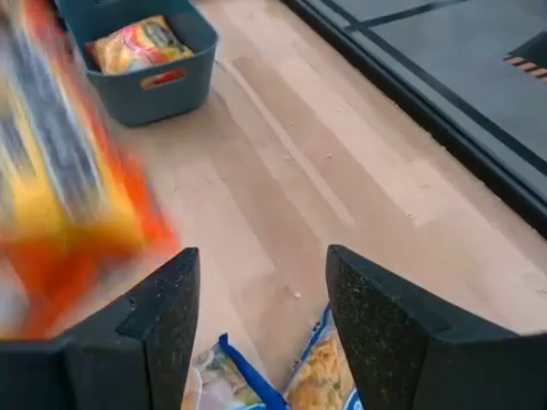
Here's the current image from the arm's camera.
Is the packet near (320, 388) higher or lower than the gripper's aim point in the wrist camera, and by what distance? Give it in cm. Use a full sentence.
Answer: The gripper's vertical error to the packet near (320, 388), expressed in its own frame, is 12.8 cm down.
what's the forward distance to the packet near (320, 388) from the fingertips along the gripper's axis
Give it in cm. Use a full sentence.
Answer: The forward offset of the packet near (320, 388) from the gripper's fingertips along the gripper's axis is 7.5 cm.
Relative to where the hand is now, is the packet near (320, 388) left or right? Use a full sentence.
Answer: Measured against the claw, the packet near (320, 388) lies right.
